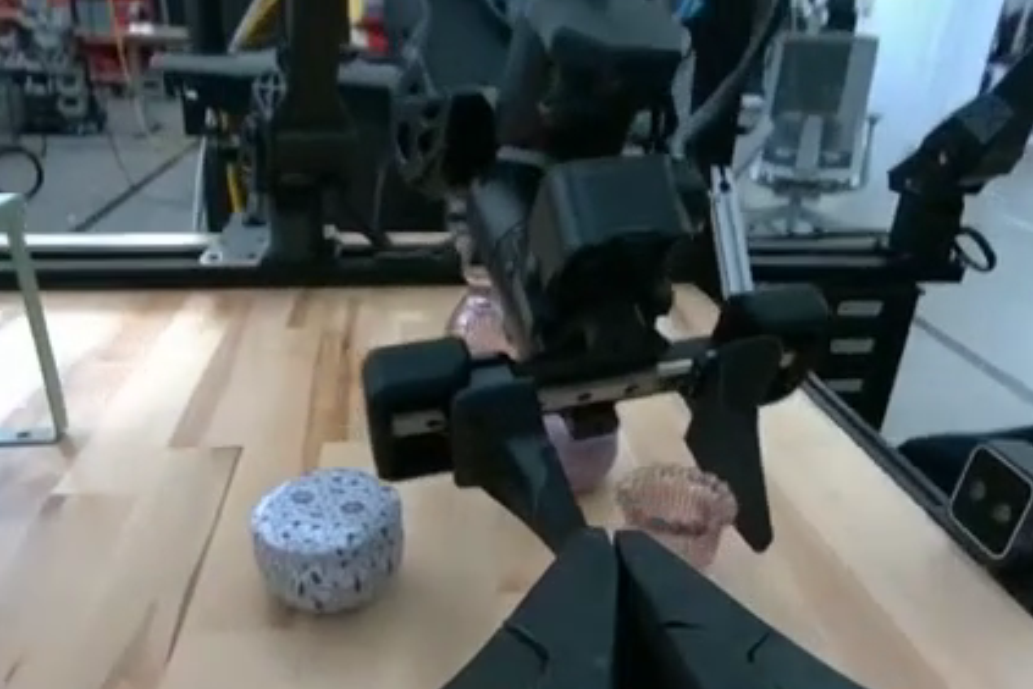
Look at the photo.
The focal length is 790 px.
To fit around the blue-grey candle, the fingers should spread 61 mm.
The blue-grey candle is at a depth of 324 mm.
